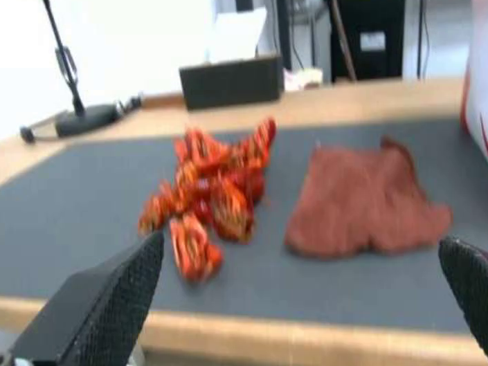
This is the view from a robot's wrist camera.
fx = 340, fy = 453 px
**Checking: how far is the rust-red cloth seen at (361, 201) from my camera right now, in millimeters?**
Around 339 millimeters.

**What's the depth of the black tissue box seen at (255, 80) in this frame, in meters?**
Close to 0.768 meters.

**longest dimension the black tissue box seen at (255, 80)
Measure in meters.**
Around 0.241 meters, longest side.

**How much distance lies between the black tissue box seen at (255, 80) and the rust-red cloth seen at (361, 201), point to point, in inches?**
Straight line: 19.9 inches.

